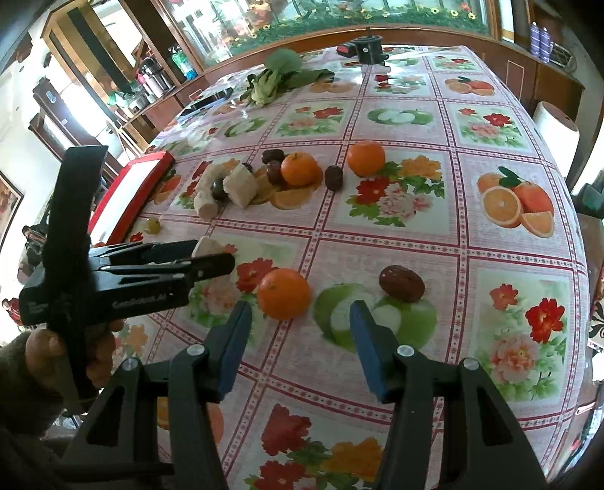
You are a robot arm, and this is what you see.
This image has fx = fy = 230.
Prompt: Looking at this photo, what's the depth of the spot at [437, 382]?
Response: 60 millimetres

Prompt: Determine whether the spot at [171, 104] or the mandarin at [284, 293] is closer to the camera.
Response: the mandarin at [284, 293]

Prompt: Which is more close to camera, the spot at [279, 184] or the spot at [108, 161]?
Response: the spot at [279, 184]

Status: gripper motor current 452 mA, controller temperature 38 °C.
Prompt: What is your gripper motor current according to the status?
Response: 452 mA

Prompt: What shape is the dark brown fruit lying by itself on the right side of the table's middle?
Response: Oval

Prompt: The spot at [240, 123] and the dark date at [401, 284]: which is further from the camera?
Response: the spot at [240, 123]

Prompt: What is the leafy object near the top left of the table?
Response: A leafy green vegetable

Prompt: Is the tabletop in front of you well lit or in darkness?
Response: Well lit

